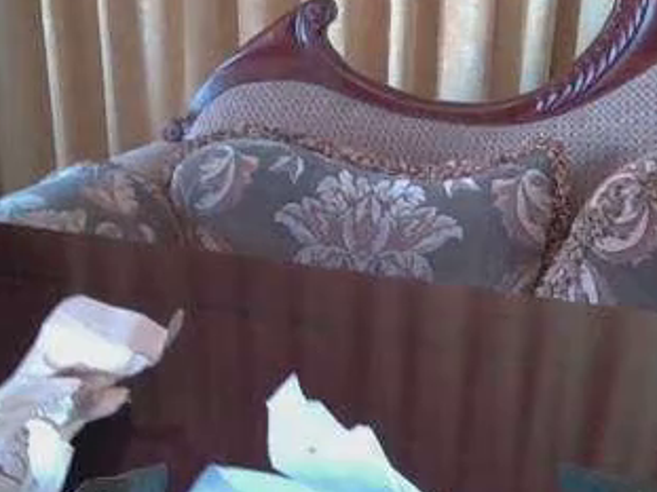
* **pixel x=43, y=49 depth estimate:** 2.51 m
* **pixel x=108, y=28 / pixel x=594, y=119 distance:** 1.49 m
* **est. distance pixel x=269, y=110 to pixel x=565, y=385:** 1.36 m
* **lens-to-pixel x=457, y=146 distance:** 1.52 m
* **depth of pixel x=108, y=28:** 2.41 m
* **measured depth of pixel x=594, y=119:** 1.48 m
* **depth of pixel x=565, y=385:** 0.33 m
